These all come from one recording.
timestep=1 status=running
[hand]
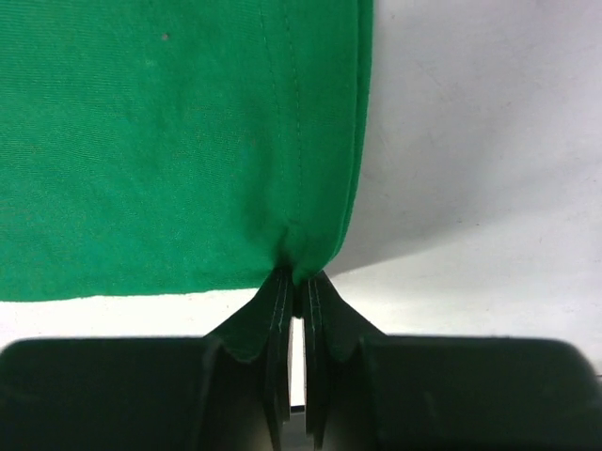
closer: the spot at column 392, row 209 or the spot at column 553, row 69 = spot at column 553, row 69
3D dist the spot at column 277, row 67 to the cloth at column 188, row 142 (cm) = 3.5
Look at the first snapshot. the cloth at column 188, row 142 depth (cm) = 10.9
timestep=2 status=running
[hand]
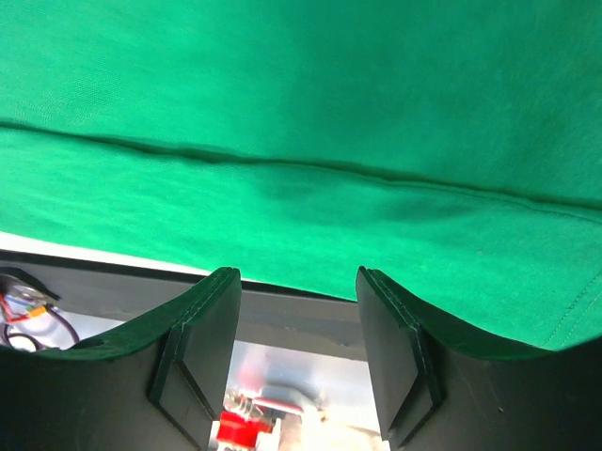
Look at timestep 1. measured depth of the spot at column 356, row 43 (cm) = 8.7
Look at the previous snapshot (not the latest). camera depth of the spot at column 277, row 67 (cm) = 9.3
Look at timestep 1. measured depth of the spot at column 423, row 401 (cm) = 2.9
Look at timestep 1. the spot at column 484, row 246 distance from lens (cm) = 13.4
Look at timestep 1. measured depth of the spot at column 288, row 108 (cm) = 10.1
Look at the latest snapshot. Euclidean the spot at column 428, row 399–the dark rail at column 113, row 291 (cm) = 35.3
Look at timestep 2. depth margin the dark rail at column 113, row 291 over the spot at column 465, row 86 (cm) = 25.2
